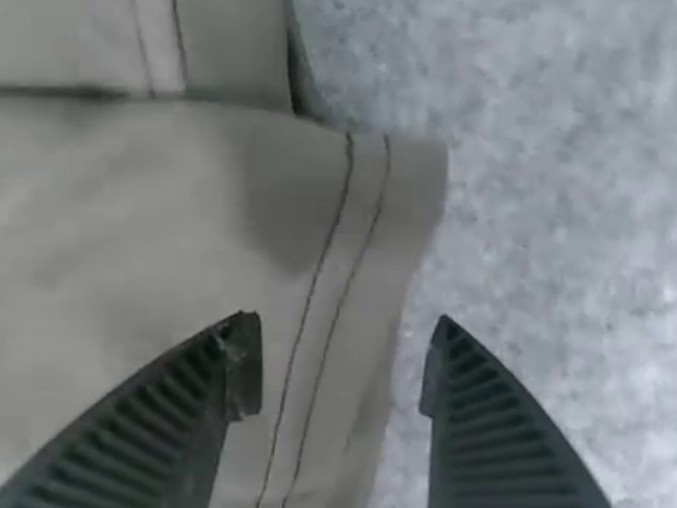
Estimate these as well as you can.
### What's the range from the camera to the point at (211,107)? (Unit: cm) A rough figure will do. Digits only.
14

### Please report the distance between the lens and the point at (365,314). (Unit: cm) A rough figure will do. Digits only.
16

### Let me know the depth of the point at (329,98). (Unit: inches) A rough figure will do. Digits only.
6

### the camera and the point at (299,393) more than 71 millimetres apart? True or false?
True

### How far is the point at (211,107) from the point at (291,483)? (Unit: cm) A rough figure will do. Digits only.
10

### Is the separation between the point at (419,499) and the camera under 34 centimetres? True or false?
True

